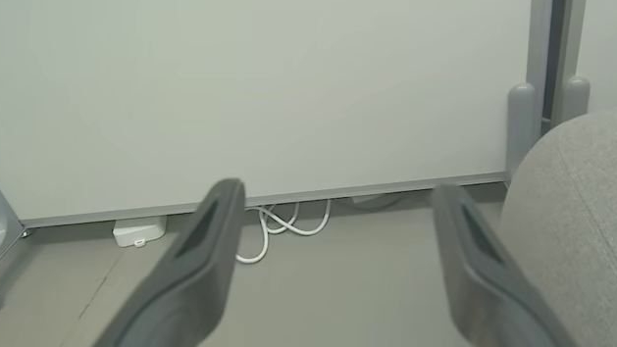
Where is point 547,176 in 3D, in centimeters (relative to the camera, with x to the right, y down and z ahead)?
(20.4, 0.3, 39.6)

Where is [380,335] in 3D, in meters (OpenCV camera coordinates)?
(0.101, 0.230, 0.675)

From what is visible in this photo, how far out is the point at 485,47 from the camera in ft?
2.224

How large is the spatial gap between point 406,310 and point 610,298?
44.3cm

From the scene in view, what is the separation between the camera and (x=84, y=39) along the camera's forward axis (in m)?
0.730

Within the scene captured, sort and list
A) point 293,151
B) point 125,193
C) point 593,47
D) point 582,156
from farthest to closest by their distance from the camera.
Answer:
1. point 125,193
2. point 293,151
3. point 593,47
4. point 582,156

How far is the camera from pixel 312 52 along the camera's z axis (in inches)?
27.87

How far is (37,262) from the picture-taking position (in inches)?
37.97

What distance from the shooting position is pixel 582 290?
306 mm

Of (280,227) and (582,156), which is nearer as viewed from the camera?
(582,156)

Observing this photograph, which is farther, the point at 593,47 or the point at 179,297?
the point at 593,47

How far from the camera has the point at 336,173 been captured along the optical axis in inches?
32.60

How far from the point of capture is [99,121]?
2.655 ft

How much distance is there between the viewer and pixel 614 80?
68.7 cm

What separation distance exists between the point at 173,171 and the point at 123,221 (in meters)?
0.196

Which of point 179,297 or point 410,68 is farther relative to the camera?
point 410,68

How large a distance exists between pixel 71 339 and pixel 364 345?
1.533ft

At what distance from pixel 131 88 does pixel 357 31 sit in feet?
1.193

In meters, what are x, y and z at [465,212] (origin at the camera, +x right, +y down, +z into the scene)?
(0.031, 0.008, 0.092)

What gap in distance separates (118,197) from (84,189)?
6.0 centimetres

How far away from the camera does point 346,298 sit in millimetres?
744

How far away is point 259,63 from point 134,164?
302 mm

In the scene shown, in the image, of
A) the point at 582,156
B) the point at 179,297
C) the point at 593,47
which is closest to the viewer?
the point at 179,297
